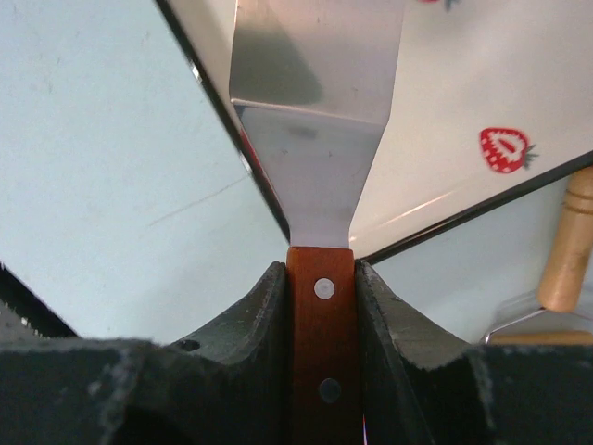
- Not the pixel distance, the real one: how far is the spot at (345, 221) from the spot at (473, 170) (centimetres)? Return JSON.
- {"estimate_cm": 17.8}
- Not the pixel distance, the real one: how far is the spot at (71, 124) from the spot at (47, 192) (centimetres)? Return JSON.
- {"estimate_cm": 4.7}
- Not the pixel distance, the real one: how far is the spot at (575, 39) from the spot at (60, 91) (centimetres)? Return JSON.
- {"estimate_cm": 30.9}
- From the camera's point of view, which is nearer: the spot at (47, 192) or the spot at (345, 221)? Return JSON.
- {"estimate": "spot at (345, 221)"}
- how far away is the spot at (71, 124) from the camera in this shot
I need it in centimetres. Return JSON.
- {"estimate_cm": 23.9}
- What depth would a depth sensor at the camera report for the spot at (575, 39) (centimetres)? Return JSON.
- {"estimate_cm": 23.5}
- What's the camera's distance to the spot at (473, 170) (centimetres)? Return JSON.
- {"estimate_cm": 26.6}
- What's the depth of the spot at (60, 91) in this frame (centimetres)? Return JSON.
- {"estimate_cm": 23.1}
